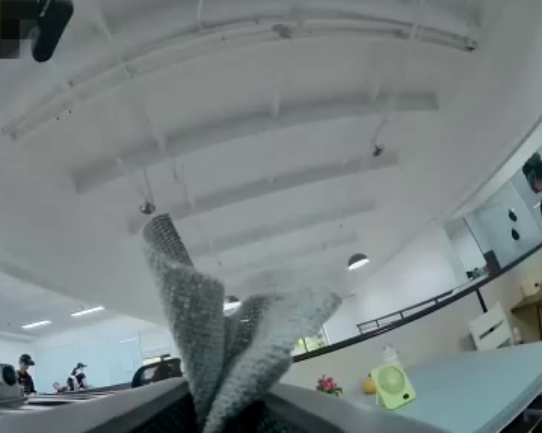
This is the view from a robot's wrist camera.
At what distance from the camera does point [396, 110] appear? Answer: Roughly 330.5 cm from the viewpoint.
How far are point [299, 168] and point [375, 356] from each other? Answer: They're about 338.6 cm apart.
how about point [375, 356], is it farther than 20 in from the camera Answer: yes
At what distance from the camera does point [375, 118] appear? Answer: It's about 350.3 cm away.
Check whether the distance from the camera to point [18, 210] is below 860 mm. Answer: no
